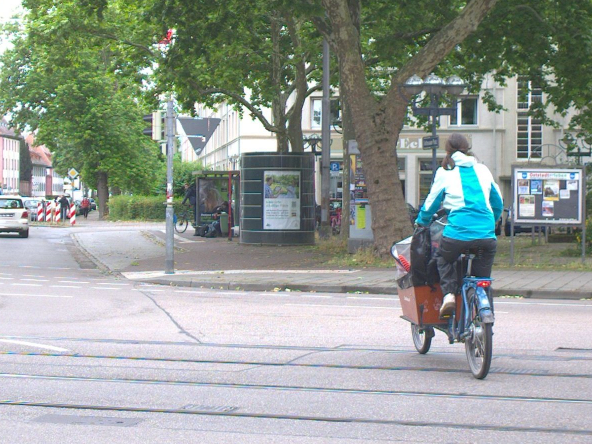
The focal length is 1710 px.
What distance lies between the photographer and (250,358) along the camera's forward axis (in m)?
14.0

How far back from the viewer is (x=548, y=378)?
500 inches

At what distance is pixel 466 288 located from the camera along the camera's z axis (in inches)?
497

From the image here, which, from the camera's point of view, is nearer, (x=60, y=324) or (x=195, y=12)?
(x=60, y=324)

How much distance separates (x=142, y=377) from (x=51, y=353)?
1.77 m

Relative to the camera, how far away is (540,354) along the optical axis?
1455 cm

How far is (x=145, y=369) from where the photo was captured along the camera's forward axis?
12.9 m

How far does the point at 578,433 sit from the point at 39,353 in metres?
5.53

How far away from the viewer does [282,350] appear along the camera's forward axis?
47.4ft

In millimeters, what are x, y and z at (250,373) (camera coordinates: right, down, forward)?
(-330, 1094, 12501)

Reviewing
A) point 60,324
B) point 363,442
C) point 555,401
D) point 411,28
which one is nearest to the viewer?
point 363,442

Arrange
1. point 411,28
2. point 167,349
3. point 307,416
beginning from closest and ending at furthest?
point 307,416, point 167,349, point 411,28

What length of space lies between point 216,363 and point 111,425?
3.31 meters

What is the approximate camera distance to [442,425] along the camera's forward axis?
10240mm

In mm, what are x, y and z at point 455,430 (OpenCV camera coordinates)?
(920, 1197, 9969)

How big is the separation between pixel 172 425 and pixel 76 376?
253 centimetres

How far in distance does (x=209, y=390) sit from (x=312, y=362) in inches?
84.2

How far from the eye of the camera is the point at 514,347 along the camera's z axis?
49.6 feet

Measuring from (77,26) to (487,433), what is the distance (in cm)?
4870

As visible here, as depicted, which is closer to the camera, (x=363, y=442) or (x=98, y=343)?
(x=363, y=442)

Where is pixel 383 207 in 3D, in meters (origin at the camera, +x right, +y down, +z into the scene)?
(2.09, -0.35, 41.13)

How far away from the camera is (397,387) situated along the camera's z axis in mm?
12016

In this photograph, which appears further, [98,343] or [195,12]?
[195,12]
